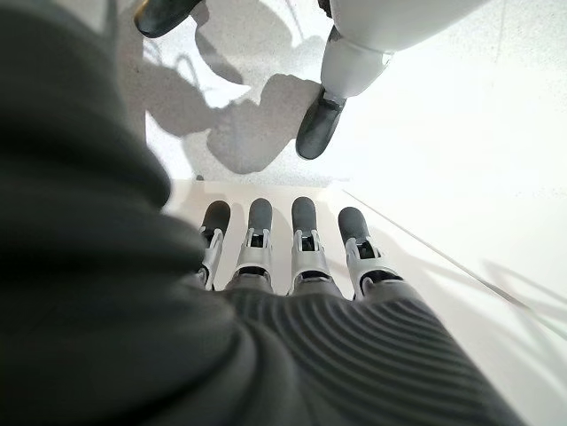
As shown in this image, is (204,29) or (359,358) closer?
(359,358)

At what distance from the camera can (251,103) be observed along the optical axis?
1.663ft

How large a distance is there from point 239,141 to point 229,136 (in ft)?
0.071

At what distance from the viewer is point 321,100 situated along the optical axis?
47.7 cm

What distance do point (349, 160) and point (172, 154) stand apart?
353mm

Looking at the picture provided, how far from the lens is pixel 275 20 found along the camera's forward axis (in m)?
0.472

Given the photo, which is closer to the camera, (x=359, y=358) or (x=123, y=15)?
(x=359, y=358)

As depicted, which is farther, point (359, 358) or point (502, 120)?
point (502, 120)

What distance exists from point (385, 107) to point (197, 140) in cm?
36.8

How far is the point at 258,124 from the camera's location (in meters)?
0.513

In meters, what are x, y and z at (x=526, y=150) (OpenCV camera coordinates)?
(0.501, -0.118, 0.491)

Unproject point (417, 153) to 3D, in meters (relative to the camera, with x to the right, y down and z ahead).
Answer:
(0.301, -0.114, 0.508)

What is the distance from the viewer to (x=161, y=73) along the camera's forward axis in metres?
0.508

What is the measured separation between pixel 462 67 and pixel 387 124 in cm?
16.0

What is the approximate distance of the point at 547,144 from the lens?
0.485 meters

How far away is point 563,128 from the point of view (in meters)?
0.477

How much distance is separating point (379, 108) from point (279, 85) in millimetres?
194

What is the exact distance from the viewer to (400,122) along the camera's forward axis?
50.2 centimetres

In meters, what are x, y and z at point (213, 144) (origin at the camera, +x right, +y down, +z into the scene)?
(-0.095, -0.138, 0.527)

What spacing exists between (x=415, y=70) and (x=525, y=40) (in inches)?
8.13

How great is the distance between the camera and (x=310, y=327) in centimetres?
6.2
